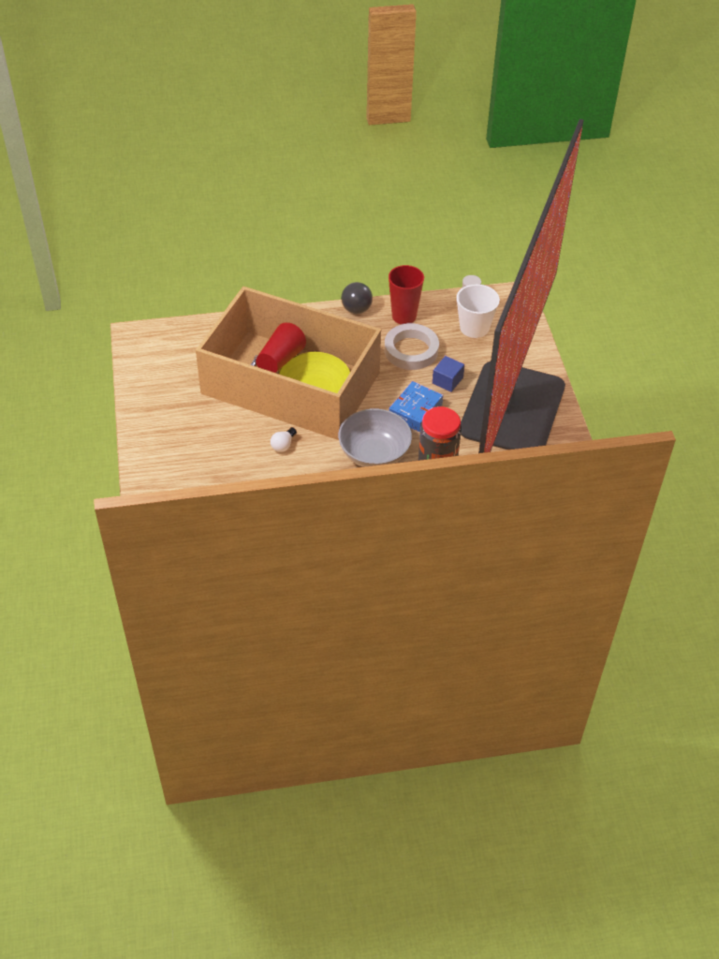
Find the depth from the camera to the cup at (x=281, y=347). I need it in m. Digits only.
2.41

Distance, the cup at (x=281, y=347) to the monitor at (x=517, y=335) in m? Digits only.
0.50

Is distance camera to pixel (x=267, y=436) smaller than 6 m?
yes

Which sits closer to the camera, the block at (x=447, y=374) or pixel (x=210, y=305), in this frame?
block at (x=447, y=374)

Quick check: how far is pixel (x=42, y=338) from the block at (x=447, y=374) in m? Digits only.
1.59

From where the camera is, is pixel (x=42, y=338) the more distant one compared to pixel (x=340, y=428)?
yes

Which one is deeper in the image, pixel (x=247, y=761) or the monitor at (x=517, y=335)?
pixel (x=247, y=761)

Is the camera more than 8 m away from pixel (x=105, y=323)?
no

